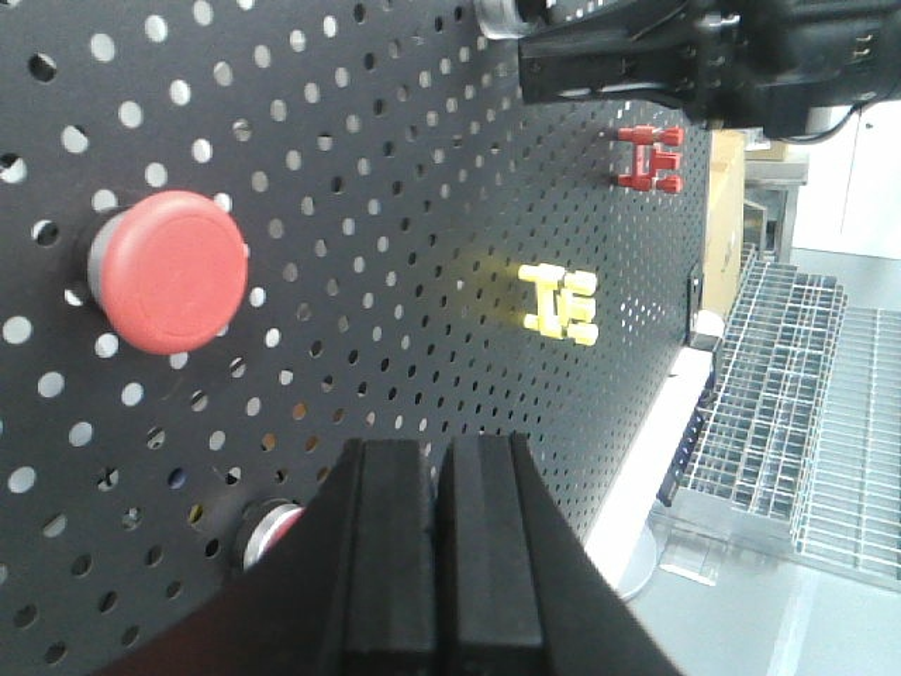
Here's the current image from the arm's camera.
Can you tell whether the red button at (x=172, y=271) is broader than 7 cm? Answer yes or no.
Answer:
No.
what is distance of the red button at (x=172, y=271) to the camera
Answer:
About 18.0 cm.
